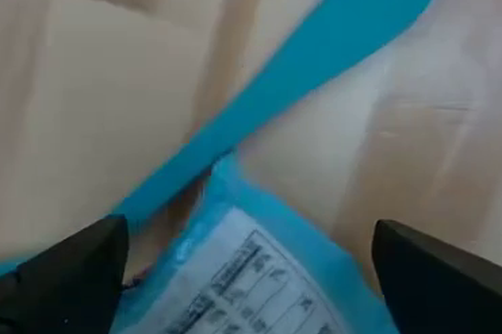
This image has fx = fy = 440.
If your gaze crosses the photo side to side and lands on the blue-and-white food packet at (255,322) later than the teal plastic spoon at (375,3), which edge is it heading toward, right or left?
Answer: left
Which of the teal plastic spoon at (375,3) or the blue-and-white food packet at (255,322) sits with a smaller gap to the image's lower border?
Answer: the blue-and-white food packet
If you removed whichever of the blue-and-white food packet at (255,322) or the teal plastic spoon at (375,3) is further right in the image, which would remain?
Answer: the blue-and-white food packet
